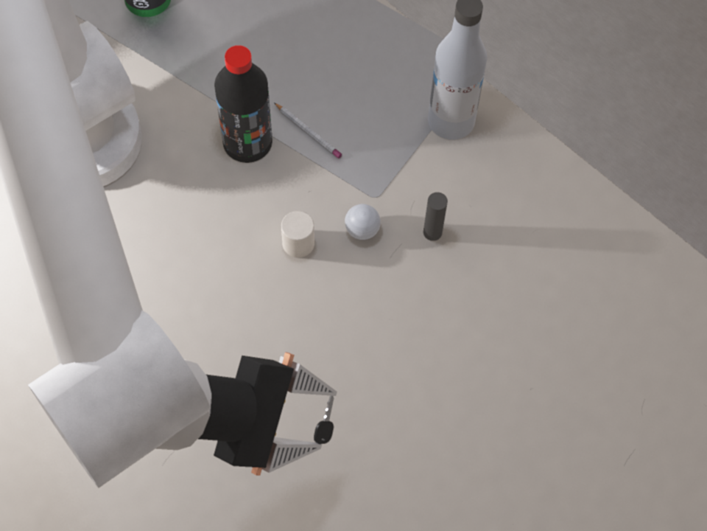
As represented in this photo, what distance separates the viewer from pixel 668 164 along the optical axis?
2.41m

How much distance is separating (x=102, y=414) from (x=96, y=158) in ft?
1.79

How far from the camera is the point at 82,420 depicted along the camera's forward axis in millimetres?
1051

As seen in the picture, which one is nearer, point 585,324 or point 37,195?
point 37,195

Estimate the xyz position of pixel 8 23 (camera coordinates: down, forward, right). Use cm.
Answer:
(-21.3, 111.6, -30.4)

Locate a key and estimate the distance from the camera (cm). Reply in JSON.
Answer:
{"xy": [325, 425], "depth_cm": 130.9}

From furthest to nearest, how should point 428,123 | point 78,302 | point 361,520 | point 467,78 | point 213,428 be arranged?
point 428,123, point 467,78, point 361,520, point 213,428, point 78,302

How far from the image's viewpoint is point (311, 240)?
149.4 cm

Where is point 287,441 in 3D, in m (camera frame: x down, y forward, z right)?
(0.177, 1.275, -0.066)

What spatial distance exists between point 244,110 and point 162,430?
1.627 ft

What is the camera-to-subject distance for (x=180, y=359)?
1.08 metres

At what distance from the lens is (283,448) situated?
1259 millimetres

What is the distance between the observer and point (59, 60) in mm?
1141

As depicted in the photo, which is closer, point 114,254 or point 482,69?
point 114,254

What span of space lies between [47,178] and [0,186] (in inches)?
19.05

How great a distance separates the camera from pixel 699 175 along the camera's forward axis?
2.40 m

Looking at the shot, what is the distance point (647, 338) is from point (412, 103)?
41.8cm

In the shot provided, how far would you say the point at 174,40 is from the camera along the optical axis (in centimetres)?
164.8

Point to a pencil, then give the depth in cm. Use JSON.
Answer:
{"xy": [309, 131], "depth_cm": 158.3}
